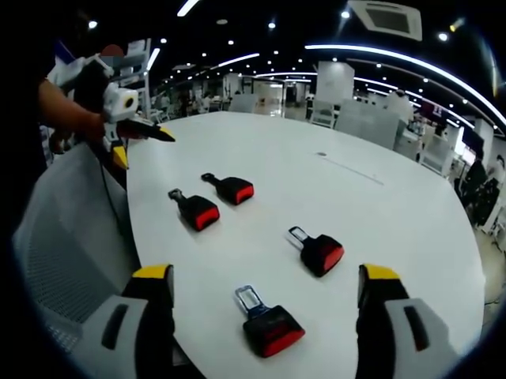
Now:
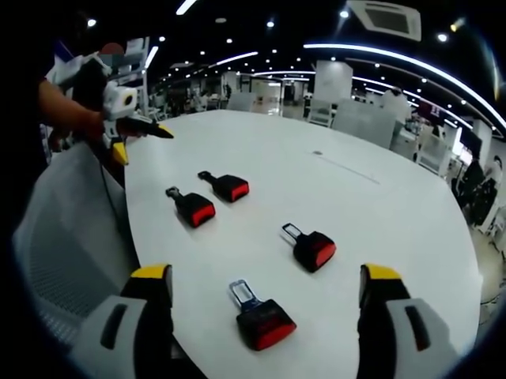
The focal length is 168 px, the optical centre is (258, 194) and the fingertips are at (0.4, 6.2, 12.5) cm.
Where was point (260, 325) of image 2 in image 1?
[268, 332]
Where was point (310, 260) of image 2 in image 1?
[317, 265]
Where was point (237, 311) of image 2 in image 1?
[244, 318]
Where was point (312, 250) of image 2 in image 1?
[320, 254]
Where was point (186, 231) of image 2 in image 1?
[190, 235]
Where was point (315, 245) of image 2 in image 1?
[323, 248]
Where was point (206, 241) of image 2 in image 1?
[210, 244]
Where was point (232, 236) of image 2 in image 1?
[236, 239]
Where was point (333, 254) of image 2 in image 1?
[340, 258]
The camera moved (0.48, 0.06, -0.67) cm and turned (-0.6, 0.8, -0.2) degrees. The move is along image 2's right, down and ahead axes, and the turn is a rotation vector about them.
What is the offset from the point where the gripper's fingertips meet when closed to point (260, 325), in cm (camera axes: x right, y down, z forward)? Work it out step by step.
Same point in image 1: (268, 332)
Lens distortion: too large to triangulate
Estimated depth ≈ 12.3 cm
Right of the camera ≈ 0.2 cm
Down from the camera ≈ 12.4 cm
Offset = (right, down, depth) - fingertips = (0.2, 12.4, 12.3) - (0.4, 6.2, 12.5) = (-0.2, 6.2, -0.2) cm
Between the fingers? no
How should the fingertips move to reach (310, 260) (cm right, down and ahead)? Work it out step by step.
Same point in image 1: (317, 265)
Lens distortion: too large to triangulate
Estimated depth ≈ 19.6 cm
Right of the camera ≈ 6.6 cm
Down from the camera ≈ 8.5 cm
Offset = (right, down, depth) - fingertips = (6.6, 8.5, 19.6) - (0.4, 6.2, 12.5) = (6.2, 2.3, 7.1) cm
Between the fingers? no
